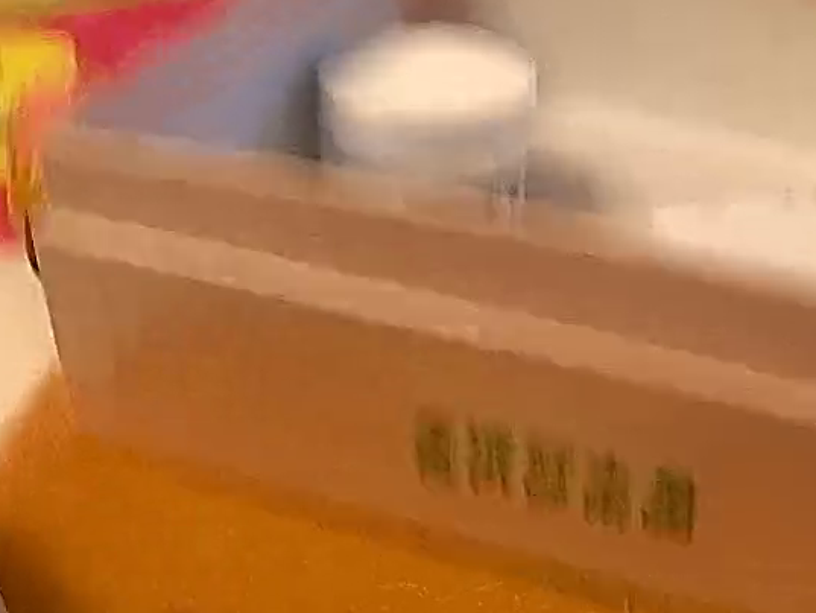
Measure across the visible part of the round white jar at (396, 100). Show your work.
Physical span ≈ 5.2 cm
Edges: (318, 93), (536, 113)
Span in the image = √((536 - 318)² + (113 - 93)²) = 219 px
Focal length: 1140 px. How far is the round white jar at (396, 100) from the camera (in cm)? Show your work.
Distance = focal length × physical span / span in the image = 1140 × 5.2 / 219 = 27.1 cm
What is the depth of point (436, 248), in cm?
16.7
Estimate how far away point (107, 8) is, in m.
0.424
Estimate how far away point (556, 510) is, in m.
0.188
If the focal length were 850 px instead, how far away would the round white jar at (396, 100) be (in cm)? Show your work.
Distance = focal length × physical span / span in the image = 850 × 5.2 / 219 = 20.2 cm
